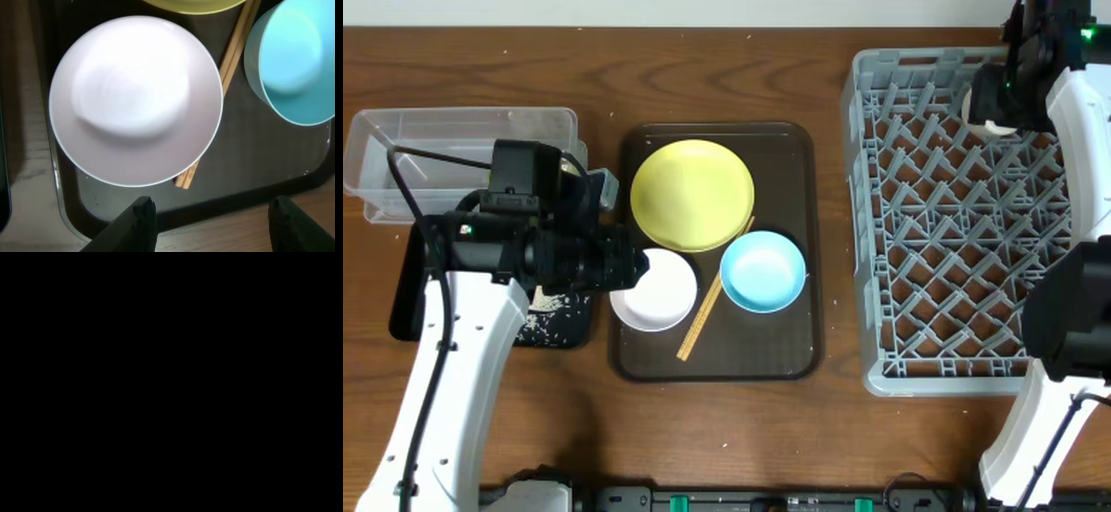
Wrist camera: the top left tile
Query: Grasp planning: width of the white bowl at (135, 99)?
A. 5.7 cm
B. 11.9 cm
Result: B
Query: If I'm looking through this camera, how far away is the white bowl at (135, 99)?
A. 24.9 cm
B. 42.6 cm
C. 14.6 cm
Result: A
